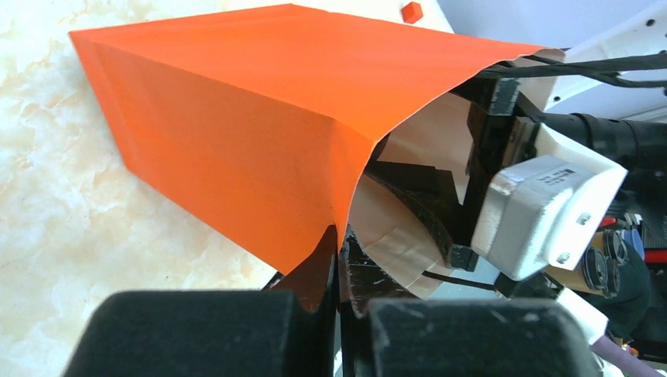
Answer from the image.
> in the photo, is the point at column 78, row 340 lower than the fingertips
yes
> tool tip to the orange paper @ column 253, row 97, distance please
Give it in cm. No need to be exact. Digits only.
7
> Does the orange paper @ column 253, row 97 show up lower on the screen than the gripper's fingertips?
no
